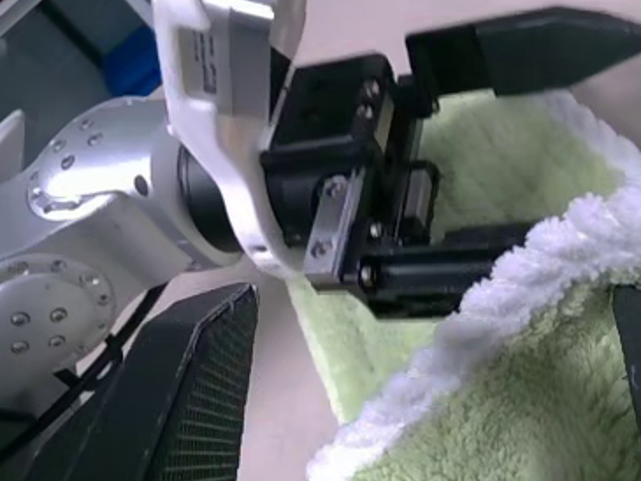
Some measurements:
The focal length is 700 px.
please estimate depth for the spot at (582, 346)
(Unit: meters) The range from the camera to the spot at (582, 346) is 0.106 meters.
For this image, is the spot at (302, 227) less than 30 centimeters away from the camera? Yes.
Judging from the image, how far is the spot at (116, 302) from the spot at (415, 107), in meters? The spot at (116, 302) and the spot at (415, 107) are 0.122 meters apart.
